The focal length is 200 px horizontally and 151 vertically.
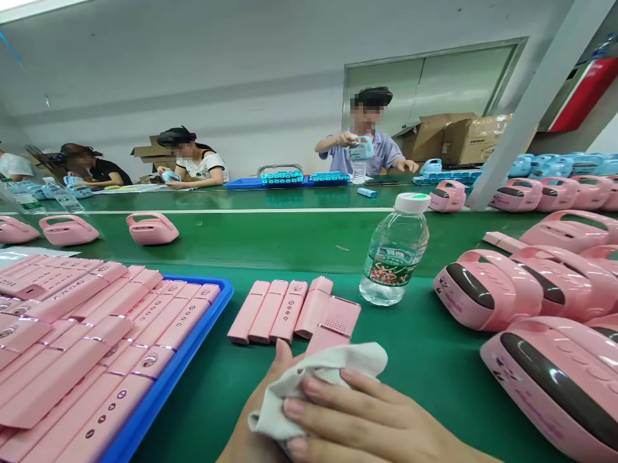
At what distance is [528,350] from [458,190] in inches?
23.52

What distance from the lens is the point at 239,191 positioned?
120.6 cm

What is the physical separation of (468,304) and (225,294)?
0.337 meters

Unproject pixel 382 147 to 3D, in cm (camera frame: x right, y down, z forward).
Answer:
(44.9, -70.7, 135.5)

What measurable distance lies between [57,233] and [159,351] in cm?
64.8

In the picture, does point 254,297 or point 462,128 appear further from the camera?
point 462,128

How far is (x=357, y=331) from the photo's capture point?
310 millimetres

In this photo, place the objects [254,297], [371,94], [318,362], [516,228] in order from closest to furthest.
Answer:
1. [318,362]
2. [254,297]
3. [516,228]
4. [371,94]

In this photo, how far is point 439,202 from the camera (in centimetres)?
70.4

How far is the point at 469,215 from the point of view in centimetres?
76.7

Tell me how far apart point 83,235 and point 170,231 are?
0.302 metres

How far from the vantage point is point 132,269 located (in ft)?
1.037

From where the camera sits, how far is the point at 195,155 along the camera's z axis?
1288mm

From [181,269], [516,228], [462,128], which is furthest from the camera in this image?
[462,128]

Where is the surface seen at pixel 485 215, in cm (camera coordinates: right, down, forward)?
(58.6, -7.2, 76.5)

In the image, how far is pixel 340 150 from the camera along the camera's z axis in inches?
51.21

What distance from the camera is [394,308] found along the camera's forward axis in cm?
33.4

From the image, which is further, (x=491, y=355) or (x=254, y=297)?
(x=254, y=297)

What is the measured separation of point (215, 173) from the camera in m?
1.317

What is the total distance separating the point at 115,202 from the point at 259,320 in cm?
175.9

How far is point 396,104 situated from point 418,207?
3.453 m

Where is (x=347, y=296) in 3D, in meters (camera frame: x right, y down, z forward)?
(0.064, 0.150, 0.362)

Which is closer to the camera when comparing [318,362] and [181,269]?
[318,362]
